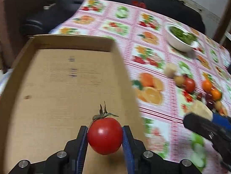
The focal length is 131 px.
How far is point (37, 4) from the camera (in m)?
1.039
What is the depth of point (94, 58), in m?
0.291
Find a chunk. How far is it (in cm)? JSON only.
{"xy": [201, 108], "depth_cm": 12.2}
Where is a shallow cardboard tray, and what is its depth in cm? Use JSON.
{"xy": [60, 84], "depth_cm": 22.8}
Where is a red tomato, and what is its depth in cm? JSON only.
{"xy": [104, 136], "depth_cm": 10.4}
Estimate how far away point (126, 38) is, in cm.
38.1
